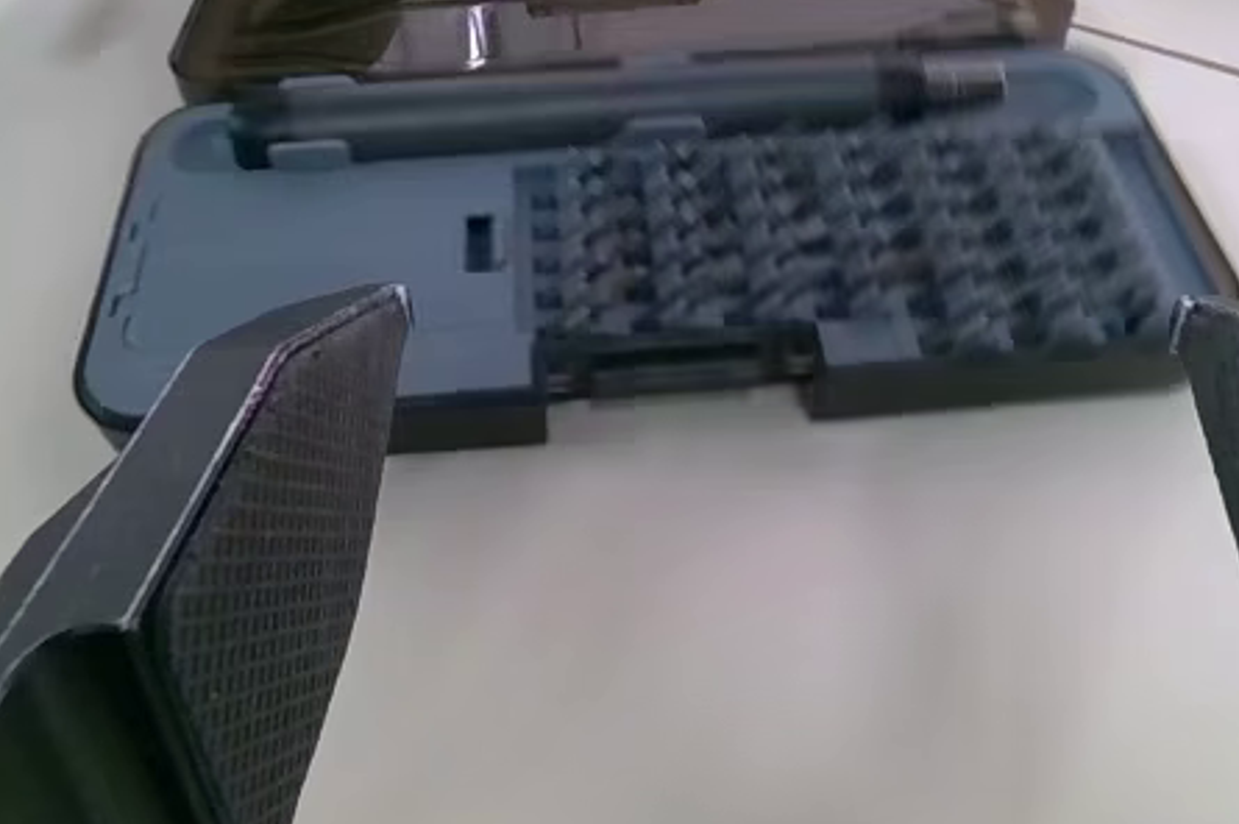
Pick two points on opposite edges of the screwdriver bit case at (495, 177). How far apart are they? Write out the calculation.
Actual span ≈ 21.2 cm
Endpoints: (123, 207), (1148, 127)
Apparent span = √((1148 - 123)² + (207 - 127)²) = 1028 px
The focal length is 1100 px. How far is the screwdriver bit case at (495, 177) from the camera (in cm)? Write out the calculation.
Depth = focal length · actual span / apparent span = 1100 · 21.2 / 1028 = 22.7 cm
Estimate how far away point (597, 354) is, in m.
0.193
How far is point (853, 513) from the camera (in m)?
0.182
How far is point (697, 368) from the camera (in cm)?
19.5
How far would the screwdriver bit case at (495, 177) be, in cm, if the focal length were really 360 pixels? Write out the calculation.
Depth = focal length · actual span / apparent span = 360 · 21.2 / 1028 = 7.4 cm
